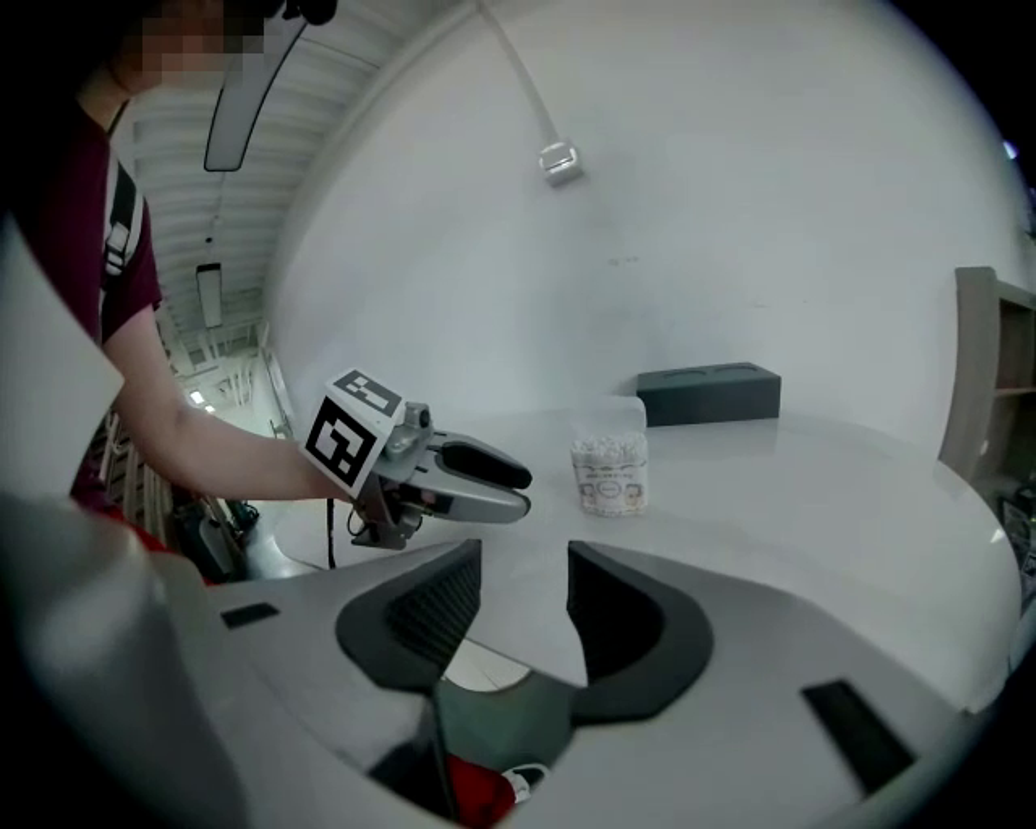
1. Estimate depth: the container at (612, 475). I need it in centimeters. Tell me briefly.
Measured from the camera, the container at (612, 475) is 20.7cm away.
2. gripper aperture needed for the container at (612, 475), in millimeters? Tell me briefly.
The width of the container at (612, 475) is 69mm.
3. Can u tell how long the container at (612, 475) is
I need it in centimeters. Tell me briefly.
From one end to the other, the container at (612, 475) is roughly 11.7cm.
